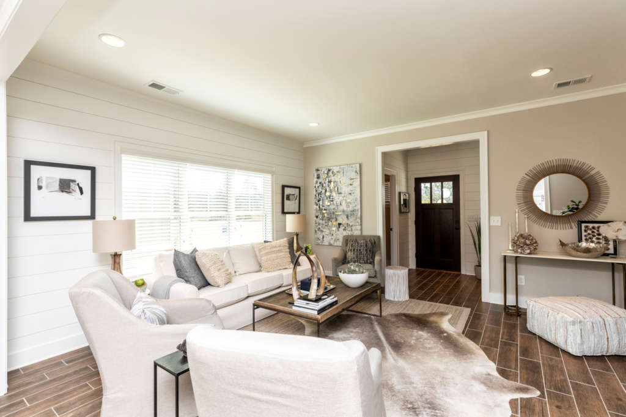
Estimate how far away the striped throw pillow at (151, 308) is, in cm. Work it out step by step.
Endpoints: (131, 304), (167, 322)
Actual size ≈ 25.5 cm
Apparent size = √((167 - 131)² + (322 - 304)²) = 40 px
Focal length ≈ 300 px
Distance from the camera = focal length × actual size / apparent size = 300 × 25.5 / 40 = 191.2 cm
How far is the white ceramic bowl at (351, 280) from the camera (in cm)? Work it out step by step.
Endpoints: (339, 277), (368, 277)
Actual size ≈ 33.2 cm
Apparent size = 368 - 339 = 29 px
Distance from the camera = focal length × actual size / apparent size = 300 × 33.2 / 29 = 343.4 cm
